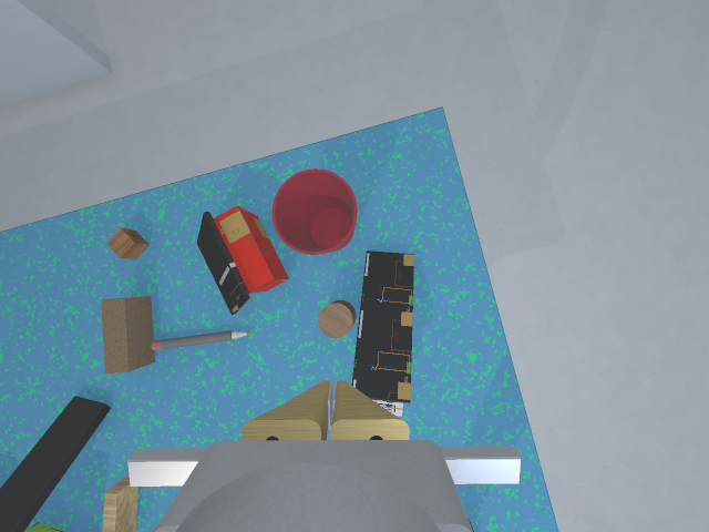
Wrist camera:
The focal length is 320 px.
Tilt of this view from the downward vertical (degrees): 5°
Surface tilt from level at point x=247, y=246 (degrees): 0°
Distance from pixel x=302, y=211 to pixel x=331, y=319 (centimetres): 13.9 cm
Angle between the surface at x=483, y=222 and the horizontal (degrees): 0°
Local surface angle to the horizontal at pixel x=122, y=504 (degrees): 90°
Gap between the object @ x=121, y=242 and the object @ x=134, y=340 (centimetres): 5.4 cm
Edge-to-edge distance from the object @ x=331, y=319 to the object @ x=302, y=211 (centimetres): 6.0 cm
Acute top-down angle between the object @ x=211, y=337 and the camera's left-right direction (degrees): 8°
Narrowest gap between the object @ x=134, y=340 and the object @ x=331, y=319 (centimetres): 24.8 cm
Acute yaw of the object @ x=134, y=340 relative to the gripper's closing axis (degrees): 85°
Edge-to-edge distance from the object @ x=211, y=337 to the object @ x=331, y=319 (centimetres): 10.2 cm
